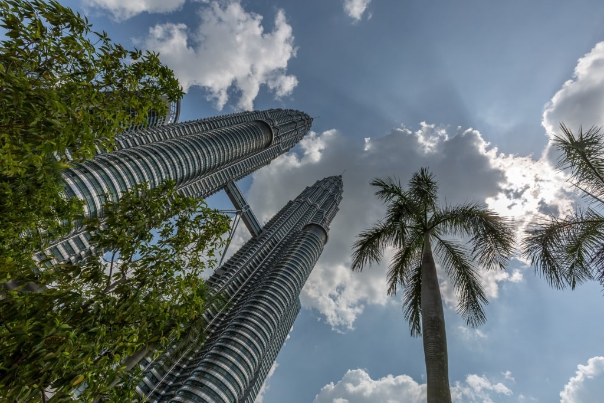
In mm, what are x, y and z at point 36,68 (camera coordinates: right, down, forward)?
(-6742, -3375, 7797)

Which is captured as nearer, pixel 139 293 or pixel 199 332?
pixel 139 293

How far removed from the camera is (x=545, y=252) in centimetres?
1262

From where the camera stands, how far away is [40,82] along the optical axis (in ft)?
23.1

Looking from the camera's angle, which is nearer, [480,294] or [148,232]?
[148,232]

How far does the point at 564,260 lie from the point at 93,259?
55.5 ft

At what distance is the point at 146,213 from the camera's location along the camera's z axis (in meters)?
9.54

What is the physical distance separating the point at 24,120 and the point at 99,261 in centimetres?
405

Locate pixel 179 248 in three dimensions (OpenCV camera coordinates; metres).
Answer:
(-3.79, 1.45, 9.45)

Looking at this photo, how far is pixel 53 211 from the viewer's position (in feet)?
32.6

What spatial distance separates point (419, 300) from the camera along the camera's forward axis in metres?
15.6

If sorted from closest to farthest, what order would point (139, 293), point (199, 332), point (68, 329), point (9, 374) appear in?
point (9, 374) < point (68, 329) < point (139, 293) < point (199, 332)

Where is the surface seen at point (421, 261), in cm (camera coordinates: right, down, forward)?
(601, 300, 1542)

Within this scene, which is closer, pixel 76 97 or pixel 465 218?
pixel 76 97

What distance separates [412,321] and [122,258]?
1358 cm

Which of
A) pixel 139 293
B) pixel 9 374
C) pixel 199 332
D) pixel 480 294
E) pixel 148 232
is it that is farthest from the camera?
pixel 199 332

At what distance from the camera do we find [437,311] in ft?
38.5

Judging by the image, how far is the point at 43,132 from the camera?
6.77 meters

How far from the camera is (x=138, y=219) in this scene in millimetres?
9172

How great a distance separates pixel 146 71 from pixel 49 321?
724 centimetres

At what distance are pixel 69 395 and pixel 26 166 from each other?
15.9 feet

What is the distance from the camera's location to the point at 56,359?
566 centimetres

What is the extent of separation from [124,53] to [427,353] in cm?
1369
